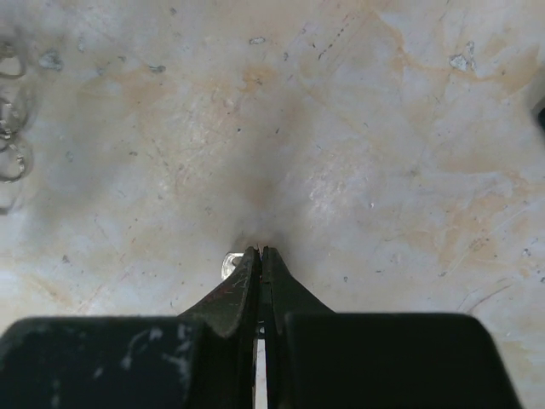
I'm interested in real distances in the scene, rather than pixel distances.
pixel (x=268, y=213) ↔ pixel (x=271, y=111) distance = 4.6 cm
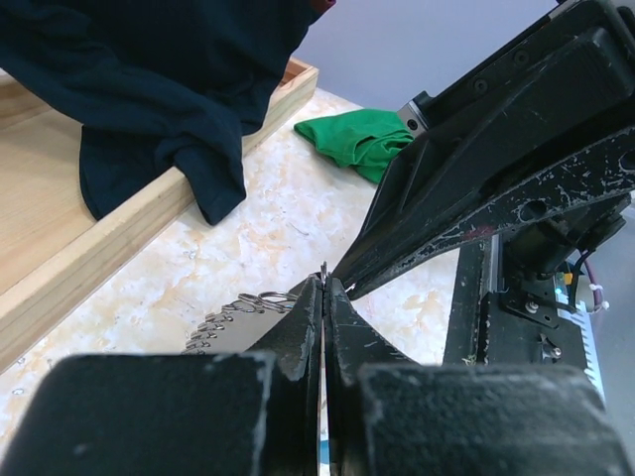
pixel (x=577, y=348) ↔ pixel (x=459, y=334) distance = 13.2 cm
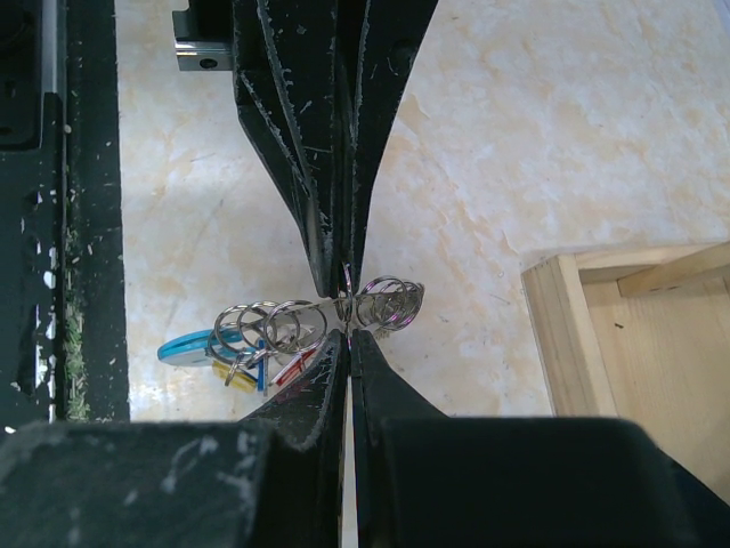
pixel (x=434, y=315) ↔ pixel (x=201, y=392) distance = 18.0 cm
